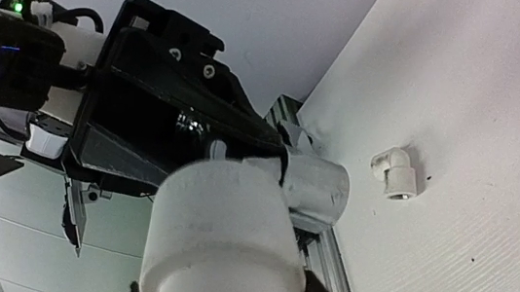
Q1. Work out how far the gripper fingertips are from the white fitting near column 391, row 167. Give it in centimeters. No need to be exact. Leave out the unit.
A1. 29

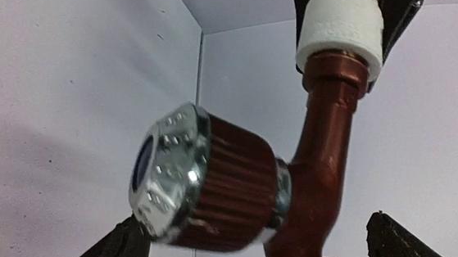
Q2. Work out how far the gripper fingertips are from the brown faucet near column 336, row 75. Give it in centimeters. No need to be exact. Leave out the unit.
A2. 6

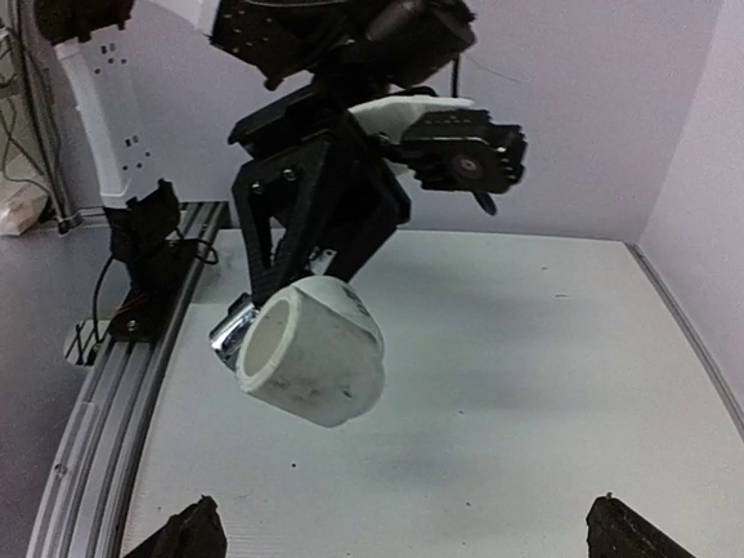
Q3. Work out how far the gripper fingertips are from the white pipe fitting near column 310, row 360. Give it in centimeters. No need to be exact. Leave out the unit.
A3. 5

